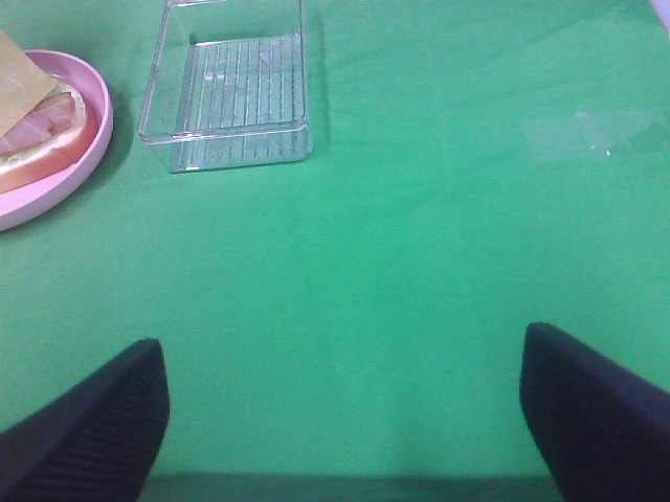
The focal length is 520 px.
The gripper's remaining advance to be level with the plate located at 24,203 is 0.283 meters.
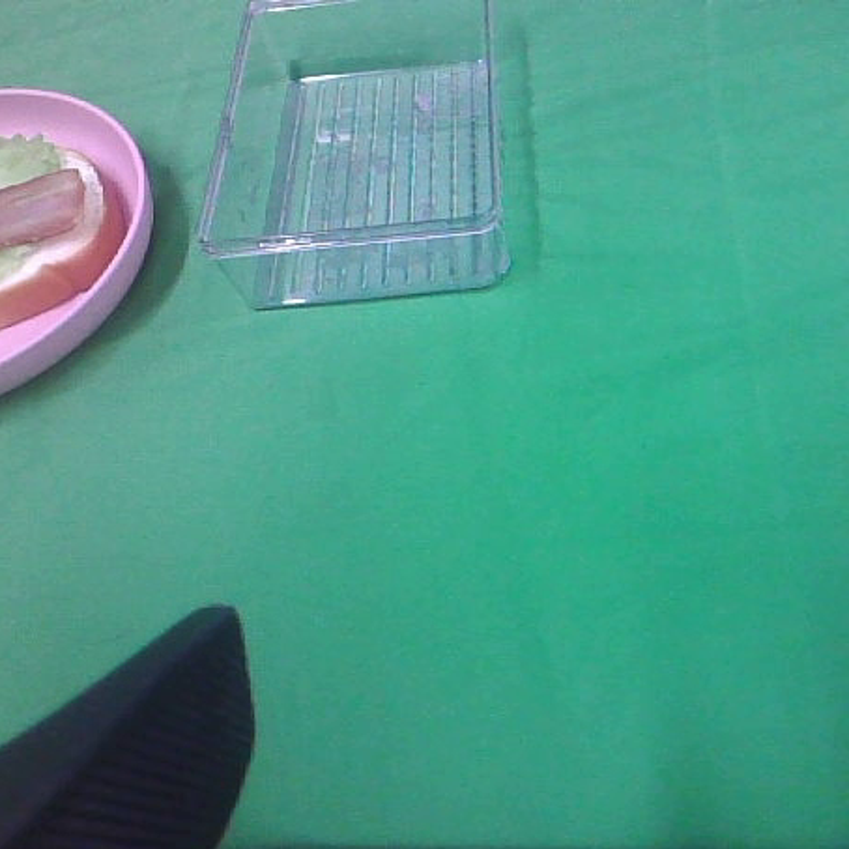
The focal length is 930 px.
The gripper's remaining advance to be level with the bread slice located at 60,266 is 0.338 meters.
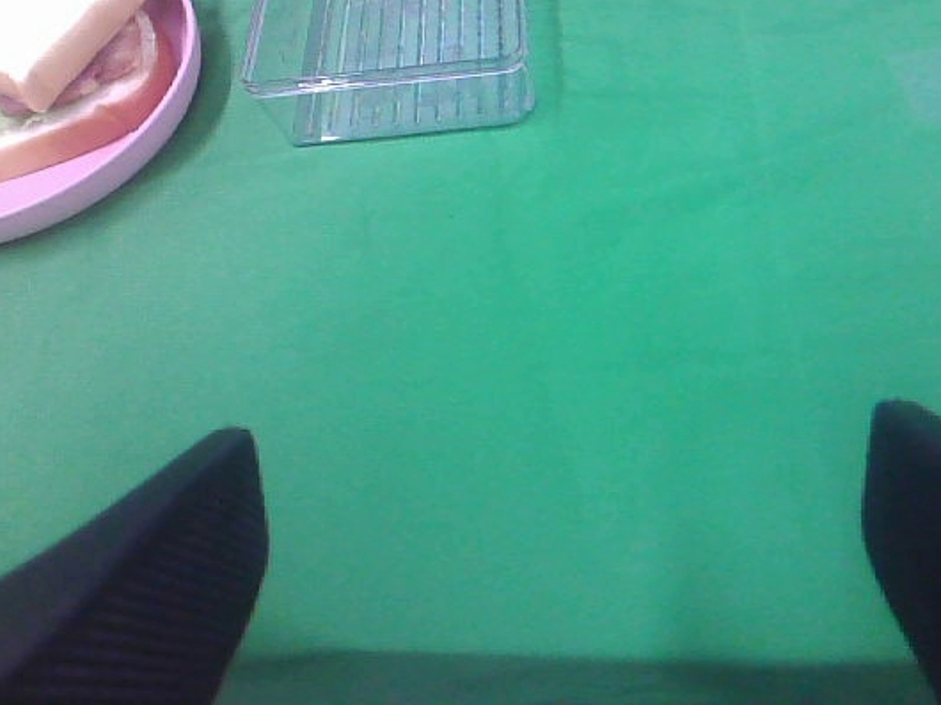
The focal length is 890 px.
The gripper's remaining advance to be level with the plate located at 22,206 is 0.283 meters.
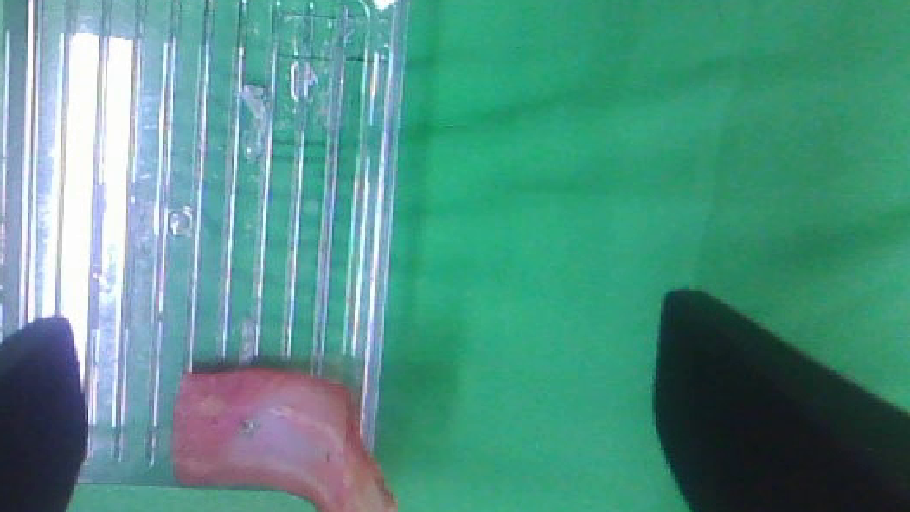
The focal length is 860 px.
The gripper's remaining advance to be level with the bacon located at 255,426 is 0.140 meters.
